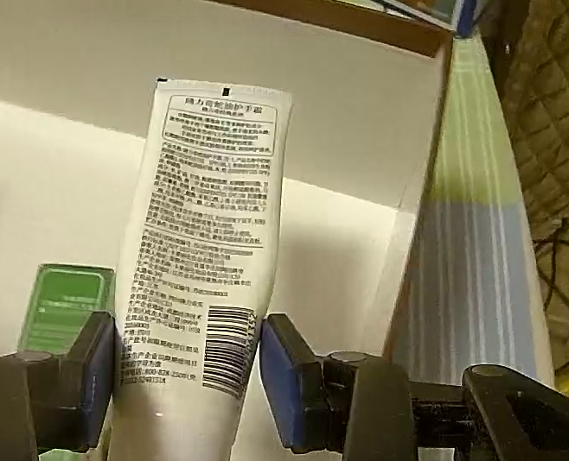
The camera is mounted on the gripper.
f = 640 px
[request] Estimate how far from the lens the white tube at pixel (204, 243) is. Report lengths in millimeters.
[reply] 151 mm
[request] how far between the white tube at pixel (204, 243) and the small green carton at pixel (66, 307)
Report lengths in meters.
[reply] 0.102 m
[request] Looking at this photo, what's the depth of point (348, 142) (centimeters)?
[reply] 29.4 cm
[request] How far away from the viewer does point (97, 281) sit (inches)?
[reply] 9.3 in
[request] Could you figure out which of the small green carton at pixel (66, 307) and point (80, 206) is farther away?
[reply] point (80, 206)
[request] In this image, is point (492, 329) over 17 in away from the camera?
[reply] no
